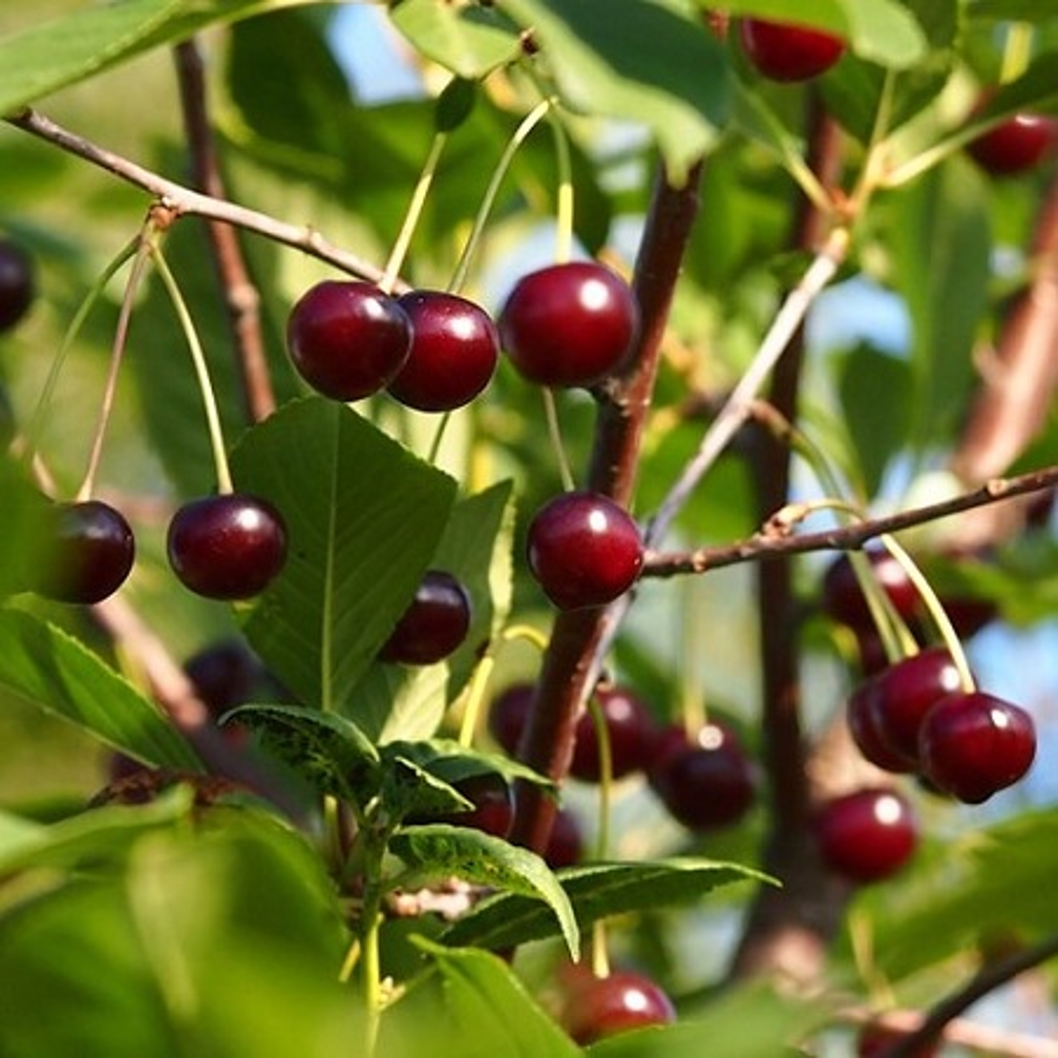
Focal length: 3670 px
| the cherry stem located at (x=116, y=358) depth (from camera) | 543 mm |
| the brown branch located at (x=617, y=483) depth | 571 mm |
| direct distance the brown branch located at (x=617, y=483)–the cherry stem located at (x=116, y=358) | 82 mm |
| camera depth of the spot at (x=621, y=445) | 570 mm |
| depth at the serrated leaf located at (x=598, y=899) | 524 mm |
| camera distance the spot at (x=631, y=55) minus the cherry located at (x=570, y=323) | -96 mm |
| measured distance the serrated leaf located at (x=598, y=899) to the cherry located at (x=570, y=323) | 85 mm |
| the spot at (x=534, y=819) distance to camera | 578 mm |
